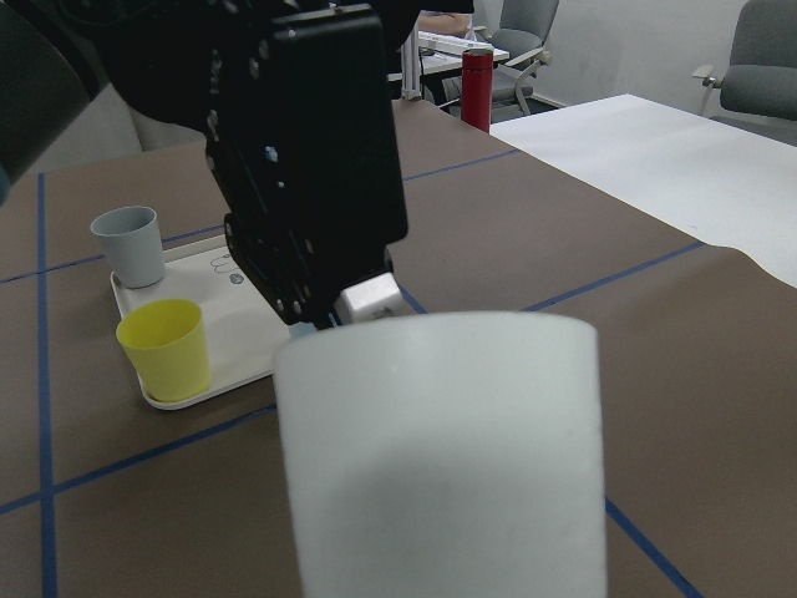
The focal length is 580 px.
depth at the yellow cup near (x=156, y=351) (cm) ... 51.0
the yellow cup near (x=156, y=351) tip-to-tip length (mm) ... 98
